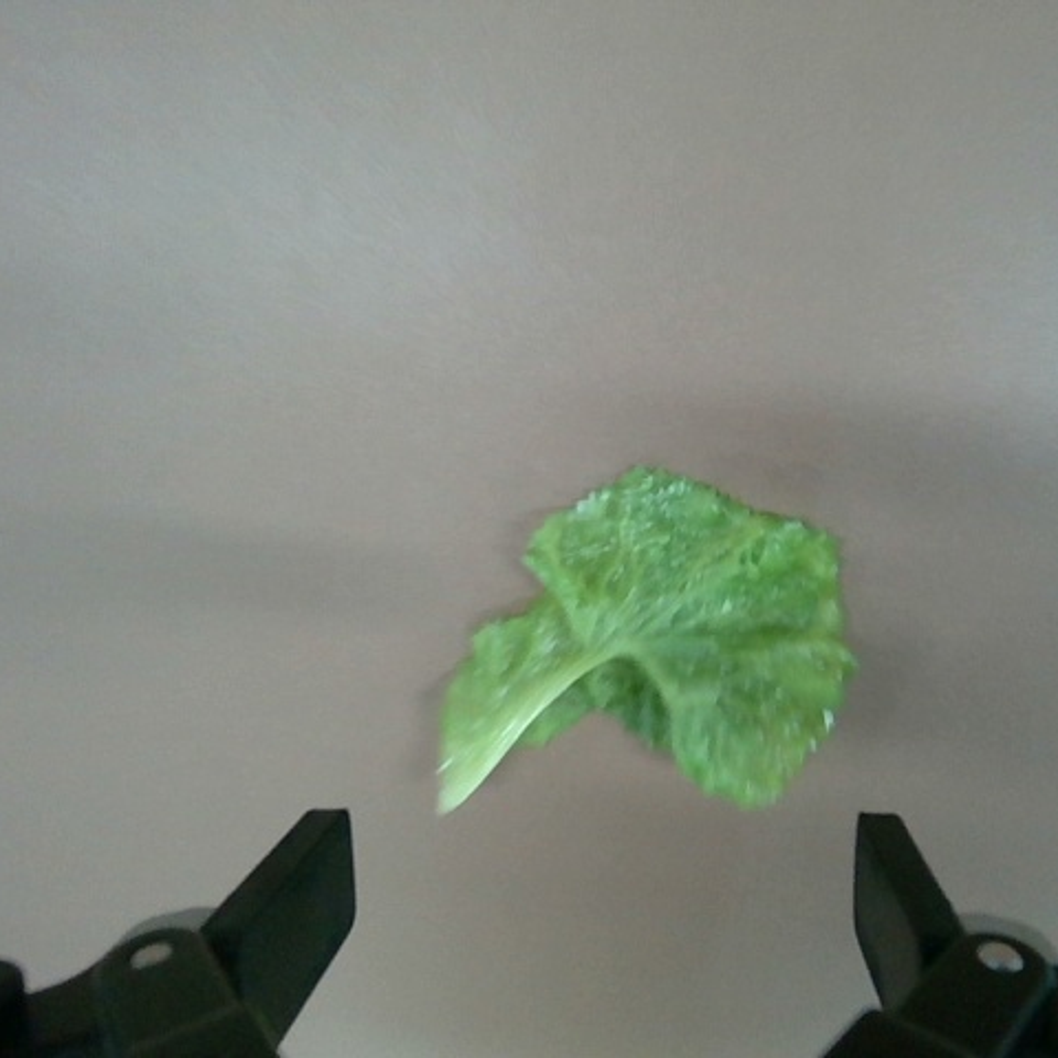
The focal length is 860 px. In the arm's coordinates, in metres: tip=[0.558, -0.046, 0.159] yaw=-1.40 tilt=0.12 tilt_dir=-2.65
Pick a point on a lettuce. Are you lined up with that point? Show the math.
Lettuce: at (675, 651)
Spot straight below the gripper: (613, 624)
Offset right in the picture: about 0.023 m
Offset up in the picture: about -0.010 m
Picture right, in the arm's axes = (cos(yaw), sin(yaw)) = (cos(-1.40), sin(-1.40)) = (0.170, -0.985)
Picture up, in the arm's axes = (-sin(yaw), cos(yaw)) = (0.985, 0.170)
Move = offset right * picture right + offset up * picture up = 0.023 * (0.170, -0.985) + (-0.010) * (0.985, 0.170) = (-0.006, -0.024) m
New position = tip + move = (0.558, -0.046) + (-0.006, -0.024) = (0.552, -0.070) m
Distance to move = sqrt((-0.006)^2 + (-0.024)^2) = 0.025 m
Lined up (within 0.02 m)? 0.025 >= 0.02, so no
